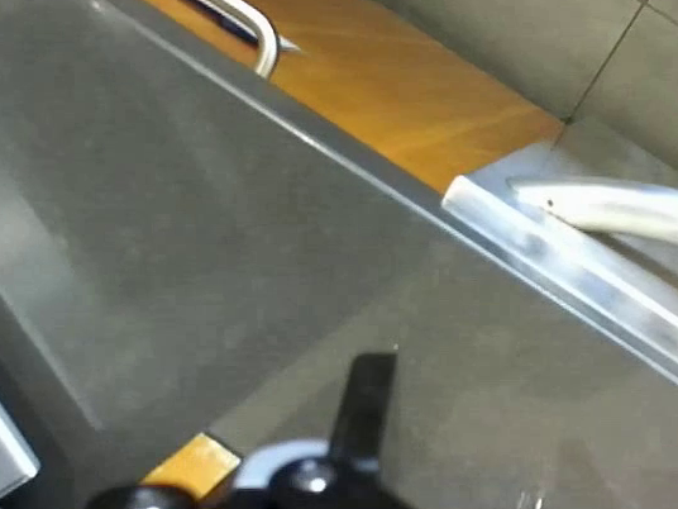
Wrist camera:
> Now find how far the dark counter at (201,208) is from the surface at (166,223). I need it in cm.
approx. 1.6 cm
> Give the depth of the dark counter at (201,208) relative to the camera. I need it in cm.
approx. 34.7 cm
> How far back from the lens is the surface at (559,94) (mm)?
approx. 1155 mm
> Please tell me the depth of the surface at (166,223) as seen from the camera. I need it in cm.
approx. 35.4 cm
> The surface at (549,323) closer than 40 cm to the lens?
yes
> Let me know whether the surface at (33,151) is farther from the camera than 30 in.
no
